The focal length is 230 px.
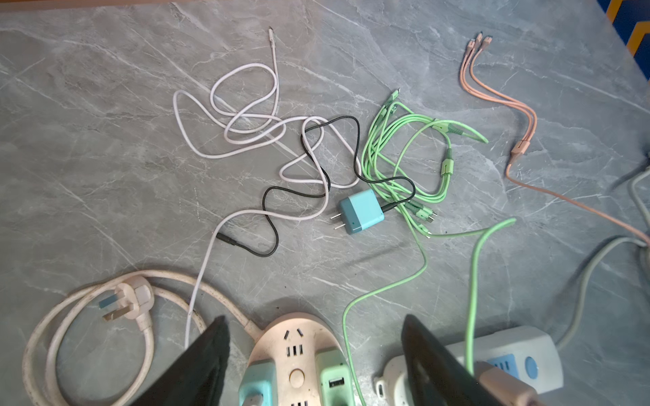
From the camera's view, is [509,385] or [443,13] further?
[443,13]

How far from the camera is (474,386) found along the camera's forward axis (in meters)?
0.06

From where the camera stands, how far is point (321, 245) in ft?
0.93

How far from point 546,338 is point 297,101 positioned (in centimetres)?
40.4

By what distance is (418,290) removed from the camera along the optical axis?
0.28m

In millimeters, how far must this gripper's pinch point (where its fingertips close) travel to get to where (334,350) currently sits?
151

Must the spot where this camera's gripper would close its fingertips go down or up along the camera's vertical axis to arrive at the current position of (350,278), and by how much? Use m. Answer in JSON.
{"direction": "down", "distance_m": 0.040}

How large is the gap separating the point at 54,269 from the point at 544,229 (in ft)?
2.00

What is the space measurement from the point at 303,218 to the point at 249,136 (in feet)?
0.43

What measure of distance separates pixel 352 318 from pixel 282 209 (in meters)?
0.15

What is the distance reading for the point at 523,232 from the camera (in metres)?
0.31

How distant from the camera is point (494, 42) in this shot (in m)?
0.40

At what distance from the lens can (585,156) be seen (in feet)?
1.17

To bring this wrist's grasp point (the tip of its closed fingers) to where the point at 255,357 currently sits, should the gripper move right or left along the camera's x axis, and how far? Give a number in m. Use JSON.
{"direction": "left", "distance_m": 0.059}

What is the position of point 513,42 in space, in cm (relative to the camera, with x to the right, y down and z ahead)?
(35.0, -25.8, 40.4)

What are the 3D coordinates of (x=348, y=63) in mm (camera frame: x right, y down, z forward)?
(49, -198, 357)

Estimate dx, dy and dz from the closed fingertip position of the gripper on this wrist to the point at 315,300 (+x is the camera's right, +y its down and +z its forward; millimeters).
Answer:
(-1, 61, 172)

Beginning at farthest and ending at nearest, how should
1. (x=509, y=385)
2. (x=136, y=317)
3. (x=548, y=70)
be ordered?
(x=548, y=70)
(x=136, y=317)
(x=509, y=385)

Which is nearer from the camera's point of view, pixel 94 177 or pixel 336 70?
pixel 94 177

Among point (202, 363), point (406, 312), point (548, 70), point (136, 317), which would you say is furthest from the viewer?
point (548, 70)

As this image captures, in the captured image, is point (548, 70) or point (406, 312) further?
point (548, 70)

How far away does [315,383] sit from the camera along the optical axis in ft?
0.72

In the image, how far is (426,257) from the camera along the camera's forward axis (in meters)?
0.29

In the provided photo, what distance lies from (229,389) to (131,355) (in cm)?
10.7

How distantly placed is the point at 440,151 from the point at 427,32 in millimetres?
209

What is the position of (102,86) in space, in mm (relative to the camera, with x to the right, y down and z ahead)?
(-290, -142, 307)

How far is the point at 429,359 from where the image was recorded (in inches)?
2.97
